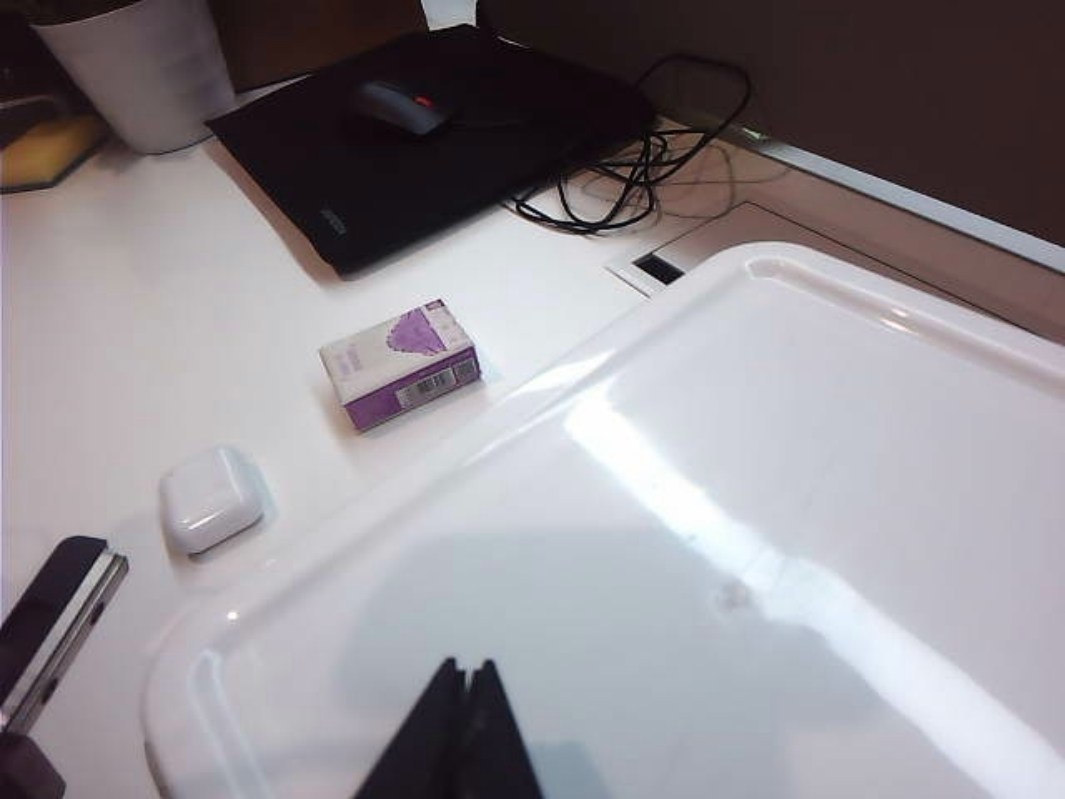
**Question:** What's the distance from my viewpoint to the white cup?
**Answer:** 71.7 centimetres

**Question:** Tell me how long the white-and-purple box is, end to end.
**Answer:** 7.5 centimetres

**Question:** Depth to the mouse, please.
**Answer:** 61.3 centimetres

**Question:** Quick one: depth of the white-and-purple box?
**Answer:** 39.8 centimetres

